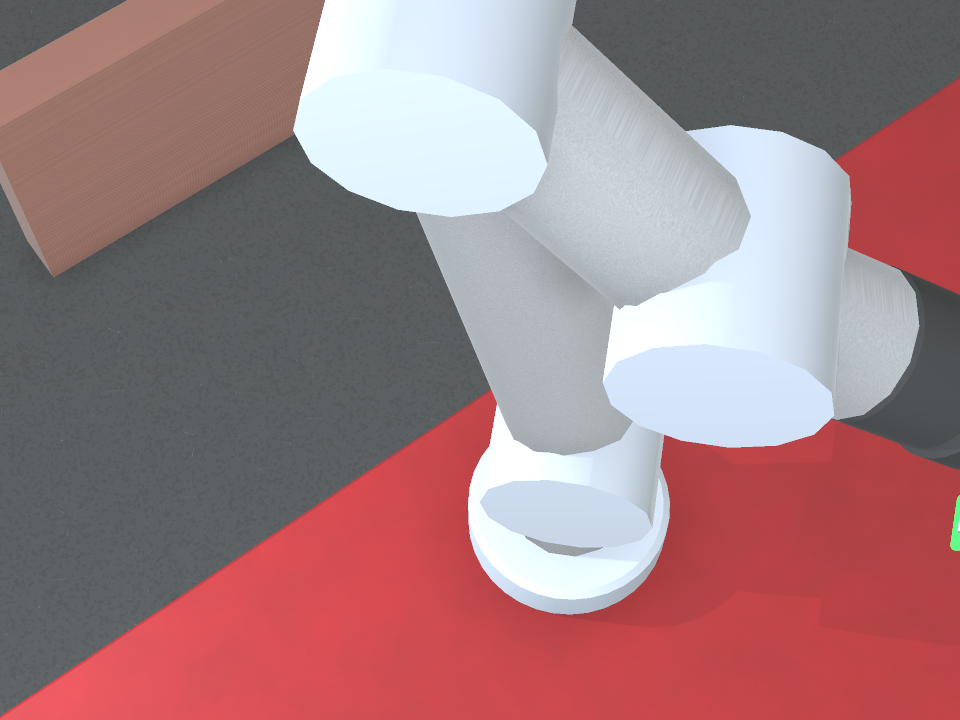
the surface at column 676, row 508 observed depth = 39.9 inches
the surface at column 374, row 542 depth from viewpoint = 39.5 inches
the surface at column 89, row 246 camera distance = 84.3 inches
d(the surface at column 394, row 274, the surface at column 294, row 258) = 5.1 inches
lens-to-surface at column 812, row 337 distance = 24.7 inches
